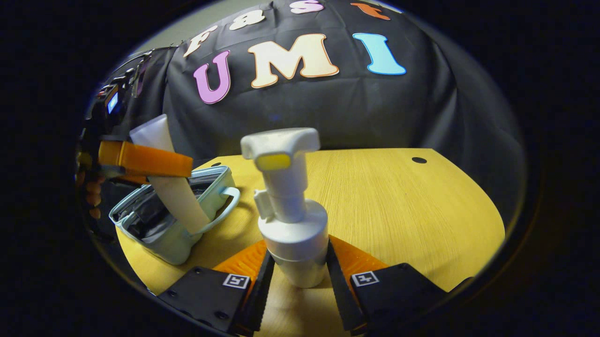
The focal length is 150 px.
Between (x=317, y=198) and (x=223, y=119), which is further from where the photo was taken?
(x=223, y=119)

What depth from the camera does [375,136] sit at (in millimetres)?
530

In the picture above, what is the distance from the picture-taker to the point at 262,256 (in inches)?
3.87

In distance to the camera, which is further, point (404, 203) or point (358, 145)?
point (358, 145)

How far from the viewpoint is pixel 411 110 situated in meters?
0.423

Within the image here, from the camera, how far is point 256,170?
52.5 cm

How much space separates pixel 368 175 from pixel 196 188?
0.520m

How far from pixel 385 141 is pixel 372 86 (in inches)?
10.17

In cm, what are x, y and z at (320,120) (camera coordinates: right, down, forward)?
(8.2, -24.2, 55.5)

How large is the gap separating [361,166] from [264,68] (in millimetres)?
604

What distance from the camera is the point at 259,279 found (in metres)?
0.069

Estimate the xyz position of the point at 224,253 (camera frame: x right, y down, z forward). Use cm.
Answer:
(-12.9, 15.4, 19.4)

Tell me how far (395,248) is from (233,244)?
0.874 ft

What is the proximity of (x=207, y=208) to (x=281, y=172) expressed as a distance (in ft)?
0.871

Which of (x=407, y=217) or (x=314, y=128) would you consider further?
(x=314, y=128)

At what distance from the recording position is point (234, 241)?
223 mm

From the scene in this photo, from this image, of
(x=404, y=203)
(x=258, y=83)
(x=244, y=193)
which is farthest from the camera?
(x=258, y=83)

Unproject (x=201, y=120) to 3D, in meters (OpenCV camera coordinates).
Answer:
(-0.560, -0.346, 0.660)

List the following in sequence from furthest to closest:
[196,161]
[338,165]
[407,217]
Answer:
1. [196,161]
2. [338,165]
3. [407,217]

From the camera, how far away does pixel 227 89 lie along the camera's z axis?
0.538 meters

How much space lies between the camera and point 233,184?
376 mm

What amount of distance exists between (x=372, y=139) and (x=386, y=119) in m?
0.113

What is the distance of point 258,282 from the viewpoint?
0.215 feet
